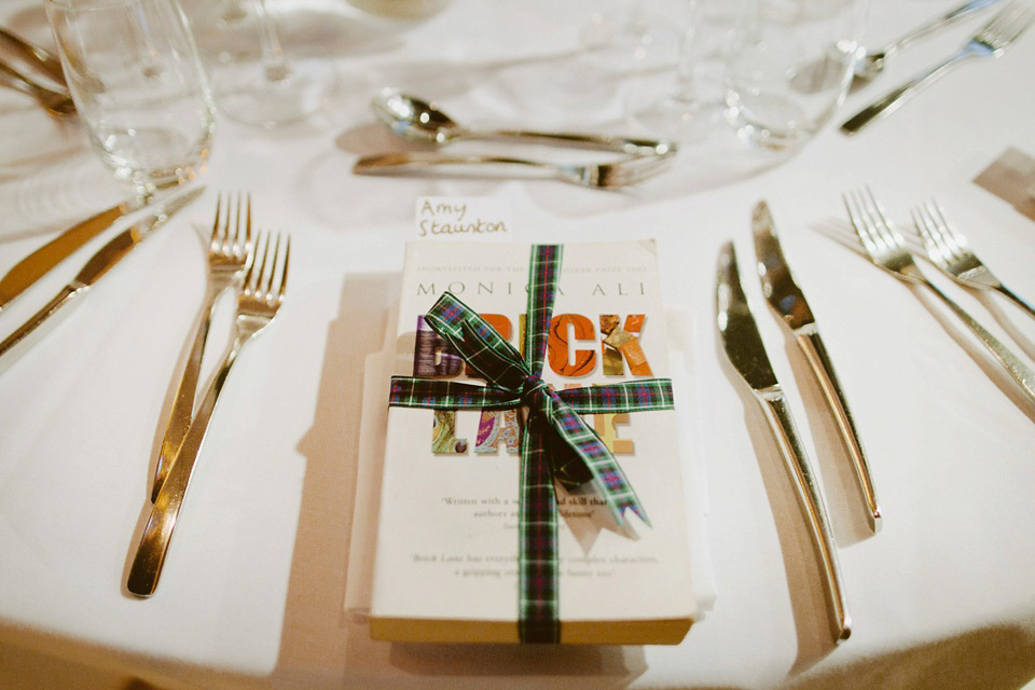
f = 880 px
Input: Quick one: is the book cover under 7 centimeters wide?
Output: no
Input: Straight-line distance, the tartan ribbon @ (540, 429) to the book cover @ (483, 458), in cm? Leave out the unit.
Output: 2.7
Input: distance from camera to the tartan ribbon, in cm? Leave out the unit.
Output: 37.2
